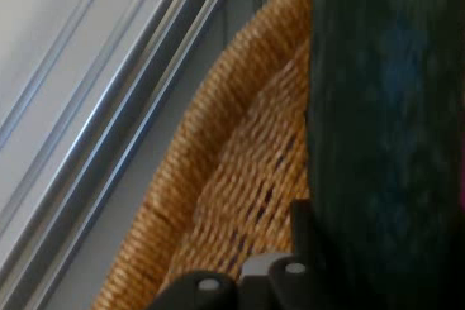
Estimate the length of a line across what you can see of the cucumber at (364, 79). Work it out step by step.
True span ≈ 2.9 cm
Opposite edges: (309, 77), (463, 84)
Span in pixels = √((463 - 309)² + (84 - 77)²) = 154 px
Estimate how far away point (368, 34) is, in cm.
13.6
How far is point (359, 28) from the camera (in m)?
0.136
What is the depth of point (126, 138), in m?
0.427
